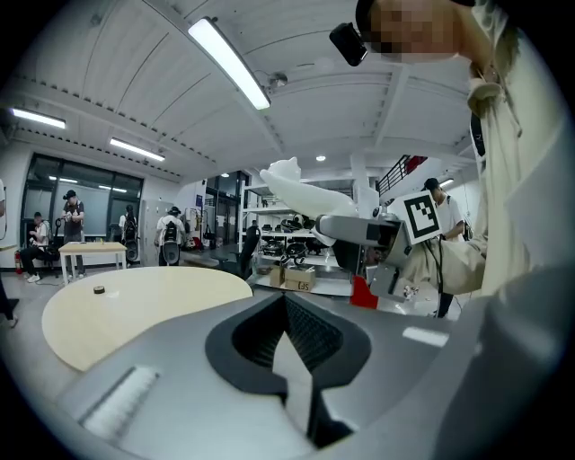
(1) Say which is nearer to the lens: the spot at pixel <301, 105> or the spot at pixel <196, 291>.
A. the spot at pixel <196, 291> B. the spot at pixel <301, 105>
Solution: A.
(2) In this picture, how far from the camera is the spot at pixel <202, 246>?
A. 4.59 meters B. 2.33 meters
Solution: A.
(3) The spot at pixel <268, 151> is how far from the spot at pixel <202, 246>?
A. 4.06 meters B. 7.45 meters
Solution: A.
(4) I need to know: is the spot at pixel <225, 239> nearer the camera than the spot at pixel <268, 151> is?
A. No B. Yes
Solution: A.
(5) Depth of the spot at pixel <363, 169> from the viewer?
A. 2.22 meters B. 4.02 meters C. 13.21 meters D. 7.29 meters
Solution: A.
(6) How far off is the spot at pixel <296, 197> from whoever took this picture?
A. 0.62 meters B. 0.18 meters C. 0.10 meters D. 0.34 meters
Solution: B.
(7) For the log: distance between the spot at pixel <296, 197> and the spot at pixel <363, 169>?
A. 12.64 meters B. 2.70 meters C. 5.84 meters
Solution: B.
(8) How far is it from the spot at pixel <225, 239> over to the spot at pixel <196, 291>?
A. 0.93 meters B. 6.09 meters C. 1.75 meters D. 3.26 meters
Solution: B.
